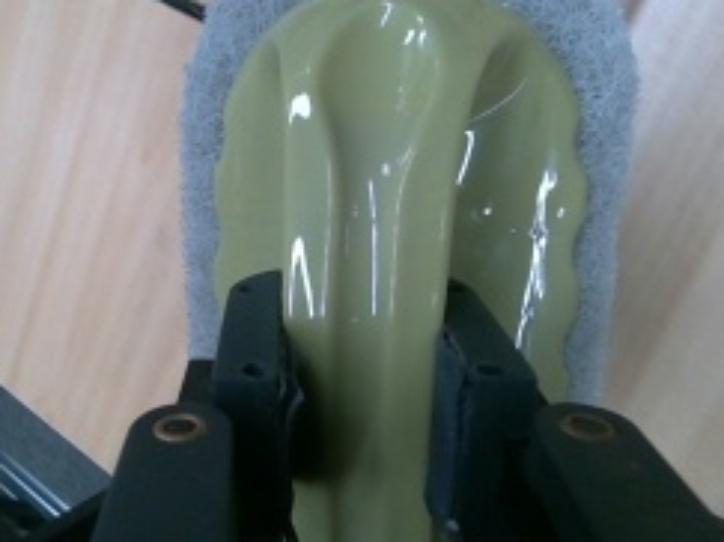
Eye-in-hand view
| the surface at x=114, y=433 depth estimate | 0.331 m |
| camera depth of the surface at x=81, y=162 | 0.327 m |
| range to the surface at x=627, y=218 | 0.234 m |
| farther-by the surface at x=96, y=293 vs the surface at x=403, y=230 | 0.245 m |
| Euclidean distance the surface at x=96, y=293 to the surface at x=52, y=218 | 0.051 m |
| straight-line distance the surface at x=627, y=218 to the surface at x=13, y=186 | 0.313 m |
